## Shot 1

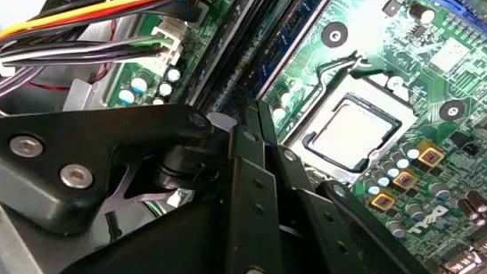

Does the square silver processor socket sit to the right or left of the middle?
right
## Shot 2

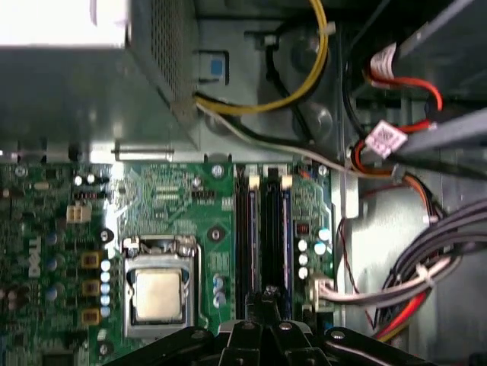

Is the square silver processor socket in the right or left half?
left
